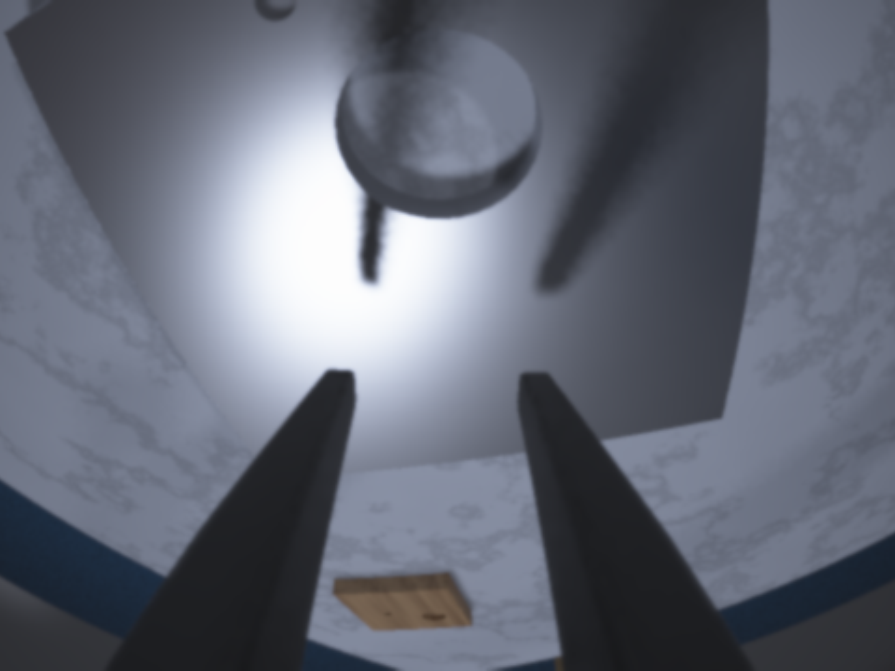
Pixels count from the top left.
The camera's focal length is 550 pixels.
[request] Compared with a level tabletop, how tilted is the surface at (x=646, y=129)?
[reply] approx. 0 degrees
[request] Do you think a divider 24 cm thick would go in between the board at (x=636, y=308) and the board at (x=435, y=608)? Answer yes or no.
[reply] no
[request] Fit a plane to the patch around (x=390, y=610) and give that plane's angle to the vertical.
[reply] approx. 90 degrees
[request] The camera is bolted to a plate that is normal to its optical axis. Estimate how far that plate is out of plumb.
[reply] approx. 48 degrees
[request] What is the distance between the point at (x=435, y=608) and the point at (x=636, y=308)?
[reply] approx. 23 cm
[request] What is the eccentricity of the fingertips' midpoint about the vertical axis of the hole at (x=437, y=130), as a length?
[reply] approx. 5 cm
